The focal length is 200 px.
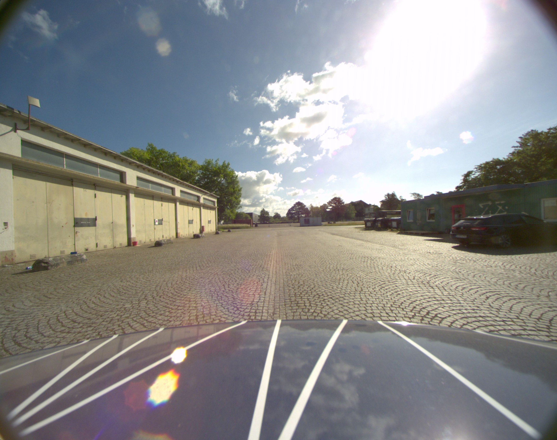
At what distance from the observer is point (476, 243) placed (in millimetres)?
8534

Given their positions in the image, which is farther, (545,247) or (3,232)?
(545,247)

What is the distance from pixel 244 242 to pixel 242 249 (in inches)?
150

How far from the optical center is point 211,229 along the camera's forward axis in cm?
2837

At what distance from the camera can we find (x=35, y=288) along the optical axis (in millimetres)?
4979

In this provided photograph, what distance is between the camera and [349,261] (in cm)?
723

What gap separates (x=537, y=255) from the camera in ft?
22.6

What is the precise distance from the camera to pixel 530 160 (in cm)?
2735

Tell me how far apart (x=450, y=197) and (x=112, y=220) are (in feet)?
75.8

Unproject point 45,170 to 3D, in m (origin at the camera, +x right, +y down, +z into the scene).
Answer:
(-9.66, -2.11, 8.06)

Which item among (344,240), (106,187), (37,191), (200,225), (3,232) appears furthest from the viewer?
(200,225)

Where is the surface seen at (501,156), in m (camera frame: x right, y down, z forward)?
(33.99, -9.98, 29.96)

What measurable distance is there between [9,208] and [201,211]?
695 inches

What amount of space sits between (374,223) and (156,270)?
957 inches

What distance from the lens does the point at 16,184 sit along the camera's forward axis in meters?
7.36

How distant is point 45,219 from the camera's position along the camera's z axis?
8.24 m

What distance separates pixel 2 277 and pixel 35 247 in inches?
90.0

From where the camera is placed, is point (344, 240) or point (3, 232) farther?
point (344, 240)

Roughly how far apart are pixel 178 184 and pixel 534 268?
22313 millimetres

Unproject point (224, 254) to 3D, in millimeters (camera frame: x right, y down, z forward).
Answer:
(-2728, 1621, 9743)

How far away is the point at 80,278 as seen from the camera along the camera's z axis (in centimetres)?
589

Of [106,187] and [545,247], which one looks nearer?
[545,247]

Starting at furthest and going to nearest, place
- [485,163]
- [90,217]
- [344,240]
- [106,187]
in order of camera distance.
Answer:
[485,163] → [344,240] → [106,187] → [90,217]
